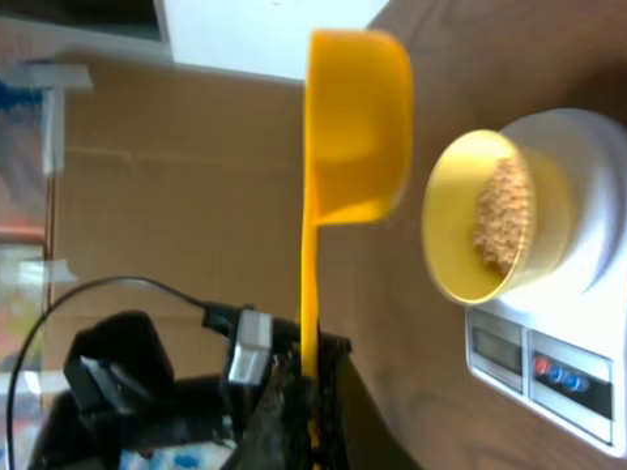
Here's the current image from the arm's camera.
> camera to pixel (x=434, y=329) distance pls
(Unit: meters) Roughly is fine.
That's 0.48 meters.
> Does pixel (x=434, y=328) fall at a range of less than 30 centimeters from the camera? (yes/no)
No
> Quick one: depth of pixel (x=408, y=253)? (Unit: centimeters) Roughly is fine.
Looks like 55 centimeters.
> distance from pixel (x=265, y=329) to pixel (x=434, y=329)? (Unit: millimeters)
Estimated: 238 millimeters.
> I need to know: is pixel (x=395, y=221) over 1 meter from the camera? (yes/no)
No
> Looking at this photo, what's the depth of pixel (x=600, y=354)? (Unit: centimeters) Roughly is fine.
27 centimeters from the camera.
